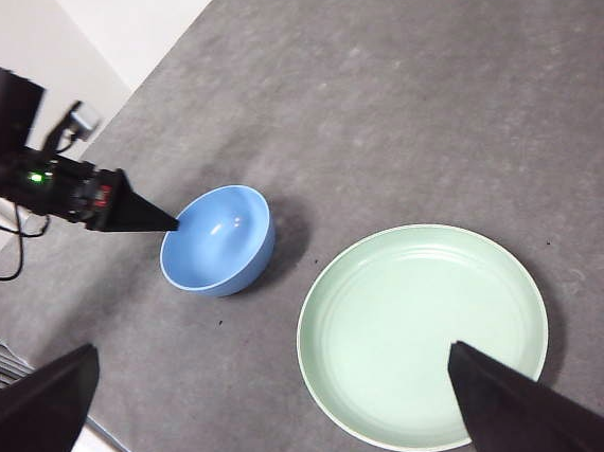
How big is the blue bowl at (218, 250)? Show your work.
Physical size ≈ 12.8 cm
Edges: (189, 290), (255, 190)
Size in pixels = √((255 - 189)² + (290 - 190)²) = 120 px
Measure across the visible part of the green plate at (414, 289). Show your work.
Physical size ≈ 19.6 cm
Edges: (329, 417), (506, 252)
Size in pixels = √((506 - 329)² + (417 - 252)²) = 242 px
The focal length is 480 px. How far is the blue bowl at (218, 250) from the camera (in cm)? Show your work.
Distance = focal length × physical size / size in pixels = 480 × 12.8 / 120 = 51.2 cm
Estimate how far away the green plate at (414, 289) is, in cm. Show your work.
Distance = focal length × physical size / size in pixels = 480 × 19.6 / 242 = 38.9 cm
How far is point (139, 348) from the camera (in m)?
0.54
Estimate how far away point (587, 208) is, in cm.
40.8
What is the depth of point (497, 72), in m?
0.53
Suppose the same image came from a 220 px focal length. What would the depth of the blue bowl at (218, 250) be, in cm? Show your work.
Distance = focal length × physical size / size in pixels = 220 × 12.8 / 120 = 23.5 cm
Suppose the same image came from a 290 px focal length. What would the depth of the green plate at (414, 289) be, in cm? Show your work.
Distance = focal length × physical size / size in pixels = 290 × 19.6 / 242 = 23.5 cm
